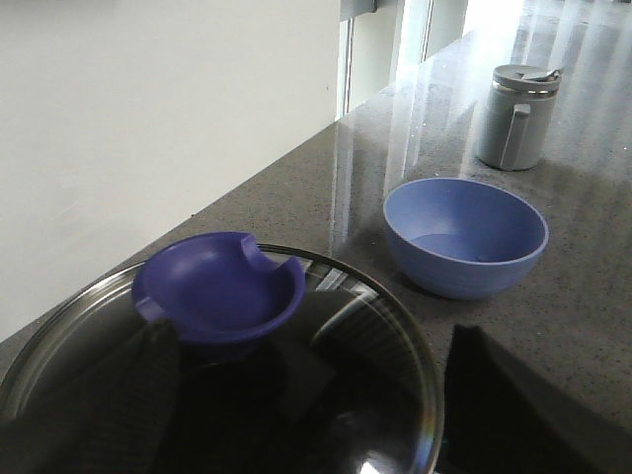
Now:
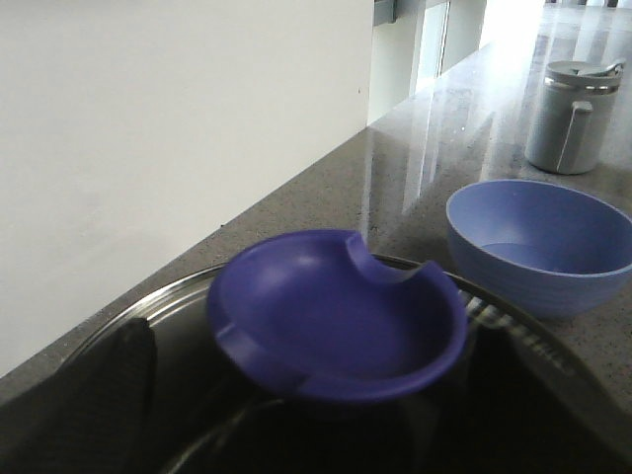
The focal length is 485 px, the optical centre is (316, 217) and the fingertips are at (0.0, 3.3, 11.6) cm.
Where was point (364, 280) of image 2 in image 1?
[251, 269]
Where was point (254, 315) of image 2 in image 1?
[166, 292]
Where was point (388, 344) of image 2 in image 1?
[256, 311]
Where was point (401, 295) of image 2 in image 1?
[272, 279]
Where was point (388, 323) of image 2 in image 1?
[260, 298]
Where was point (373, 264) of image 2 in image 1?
[258, 257]
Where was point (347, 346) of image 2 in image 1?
[230, 312]
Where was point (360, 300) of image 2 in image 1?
[246, 282]
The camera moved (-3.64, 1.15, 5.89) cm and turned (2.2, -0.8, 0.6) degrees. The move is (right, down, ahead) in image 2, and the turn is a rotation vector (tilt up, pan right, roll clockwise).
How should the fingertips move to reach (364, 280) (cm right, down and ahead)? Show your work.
Match in image 1: (251, 269)
Lens distortion: small
Corrected for the turn = (251, 269) rotated by (-2.2, 0.8, -0.6) degrees = (258, 288)
Parallax in x = 258 - 364 = -106 px
Pixels from centre = 258 - 316 = -58 px
Depth = (focal length * move right - pixels from centre * move ahead) / parallax = (485 * (-3.64) - (-58) * 5.89) / (-106) = (-1765.4 - (-341.62)) / (-106) = -1423.78 / (-106) = 13.4 cm
Right of the camera = (x - centre x) * depth / focal length = (364 - 316) * 13.4 / 485 = 1.3 cm
Down from the camera = (y - centre y) * depth / focal length = (280 - 217) * 13.4 / 485 = 1.7 cm
From the fingertips = (right, down, depth) - fingertips = (1.3, 1.7, 13.4) - (0.0, 3.3, 11.6) = (1.3, -1.6, 1.8) cm
If I closed now, would that point be between the fingertips? no
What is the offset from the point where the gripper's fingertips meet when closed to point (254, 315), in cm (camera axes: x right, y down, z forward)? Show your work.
Match in image 1: (166, 292)
Lens distortion: small
Corrected for the turn = (166, 292) rotated by (-2.2, 0.8, -0.6) degrees = (173, 312)
Parallax in x = 173 - 254 = -81 px
Pixels from centre = 173 - 316 = -143 px
Depth = (focal length * move right - pixels from centre * move ahead) / parallax = (485 * (-3.64) - (-143) * 5.89) / (-81) = (-1765.4 - (-842.27)) / (-81) = -923.13 / (-81) = 11.4 cm
Right of the camera = (x - centre x) * depth / focal length = (254 - 316) * 11.4 / 485 = -1.5 cm
Down from the camera = (y - centre y) * depth / focal length = (315 - 217) * 11.4 / 485 = 2.3 cm
From the fingertips = (right, down, depth) - fingertips = (-1.5, 2.3, 11.4) - (0.0, 3.3, 11.6) = (-1.5, -1.0, -0.2) cm
If I closed now, would that point be between the fingertips? yes
